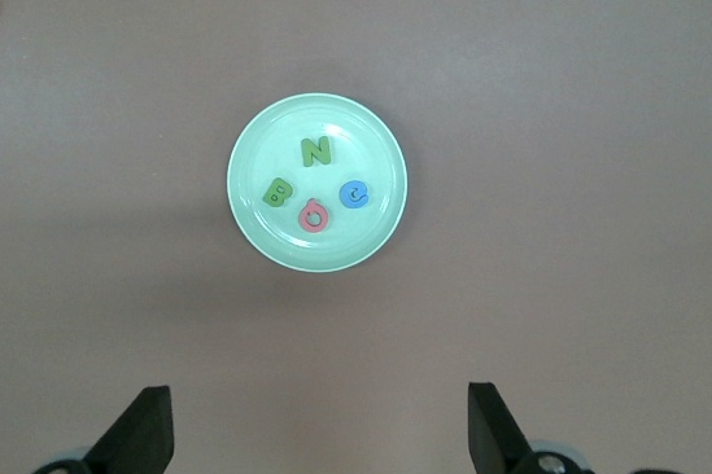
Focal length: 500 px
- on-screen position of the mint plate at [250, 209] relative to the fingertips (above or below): above
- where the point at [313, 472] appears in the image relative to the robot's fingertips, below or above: below
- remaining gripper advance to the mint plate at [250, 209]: 41.0 cm
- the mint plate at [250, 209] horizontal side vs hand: left
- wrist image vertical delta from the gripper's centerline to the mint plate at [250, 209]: 1.4 cm up
